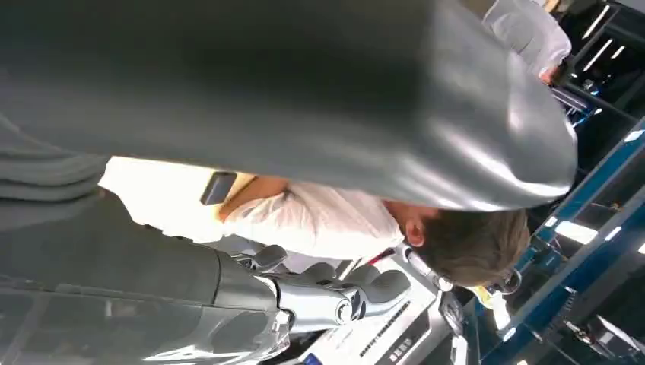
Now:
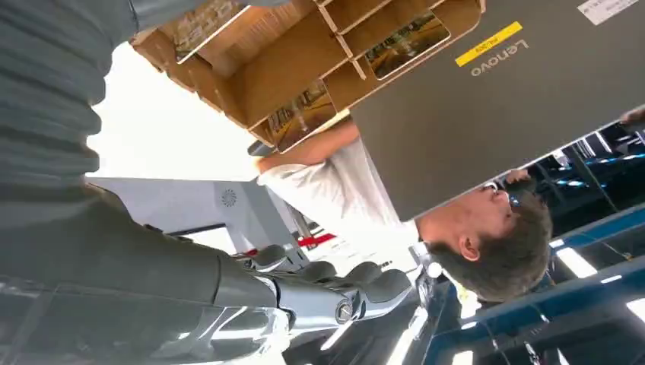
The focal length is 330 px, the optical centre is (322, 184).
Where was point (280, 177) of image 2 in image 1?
[241, 216]
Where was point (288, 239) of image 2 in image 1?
hidden
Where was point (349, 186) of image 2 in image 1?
[312, 203]
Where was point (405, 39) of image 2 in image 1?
out of view
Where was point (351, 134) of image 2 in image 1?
hidden
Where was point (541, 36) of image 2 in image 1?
out of view
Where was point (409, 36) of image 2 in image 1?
out of view
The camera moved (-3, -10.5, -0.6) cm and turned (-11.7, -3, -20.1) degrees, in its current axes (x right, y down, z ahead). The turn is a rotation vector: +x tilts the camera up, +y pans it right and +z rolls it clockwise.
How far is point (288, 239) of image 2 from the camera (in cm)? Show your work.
Same point in image 1: hidden, so can't triangulate
Depth by eye ≈ 170.3 cm
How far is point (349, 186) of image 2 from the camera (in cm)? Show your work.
Same point in image 1: (312, 203)
Lens distortion: small
Corrected for the turn = (312, 203) rotated by (11.7, 3, 20.1) degrees = (335, 135)
Parallax in y = 135 - 186 = -51 px
Pixels from centre = 135 - 184 = -49 px
Depth = (focal length * move down - pixels from centre * move ahead) / parallax = (330 * (-10.5) - (-49) * (-0.6)) / (-51) = (-3465 - 29.4) / (-51) = -3494.4 / (-51) = 68.5 cm
